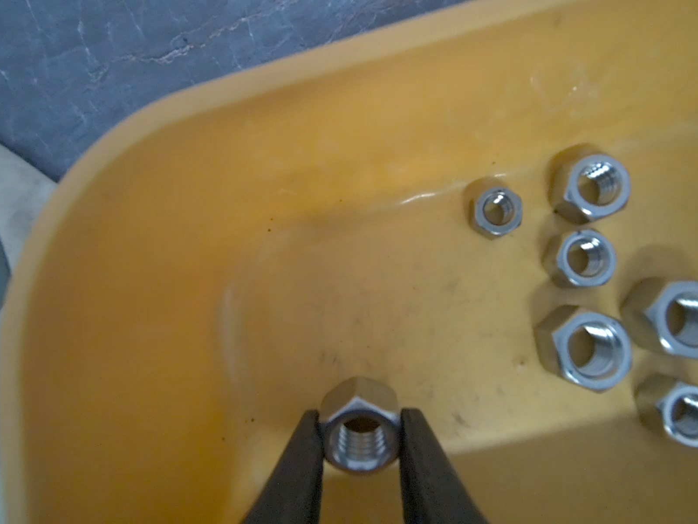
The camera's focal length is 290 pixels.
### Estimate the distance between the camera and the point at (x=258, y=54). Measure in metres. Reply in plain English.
Depth: 0.133m.

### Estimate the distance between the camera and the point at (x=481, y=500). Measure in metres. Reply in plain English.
Depth: 0.108m.

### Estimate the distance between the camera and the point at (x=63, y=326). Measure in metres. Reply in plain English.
Depth: 0.067m.

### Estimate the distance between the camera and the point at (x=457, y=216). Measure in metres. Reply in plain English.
Depth: 0.113m.

